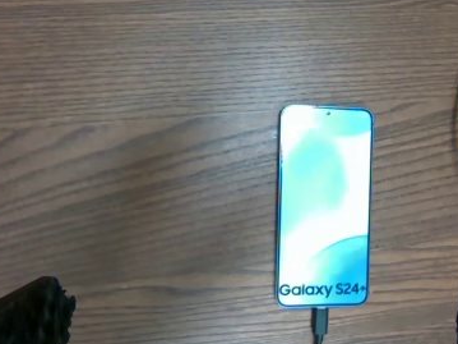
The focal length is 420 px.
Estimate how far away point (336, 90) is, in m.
0.34
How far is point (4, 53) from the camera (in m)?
0.30
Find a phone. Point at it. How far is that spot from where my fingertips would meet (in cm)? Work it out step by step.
Where the fingertips would meet: pixel (264, 301), depth ~ 9.5 cm
Phone: pixel (325, 133), depth ~ 32.9 cm
Ahead = object depth - fingertip depth = 32.9 - 9.5 = 23.4 cm
Right of the fingertips ~ 4.6 cm
Down from the fingertips ~ -5.0 cm
Total distance = sqrt(ahead**2 + right**2 + down**2) = sqrt(23.4**2 + 4.6**2 + (-5.0)**2) = 24.4 cm
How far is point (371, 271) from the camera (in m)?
0.34
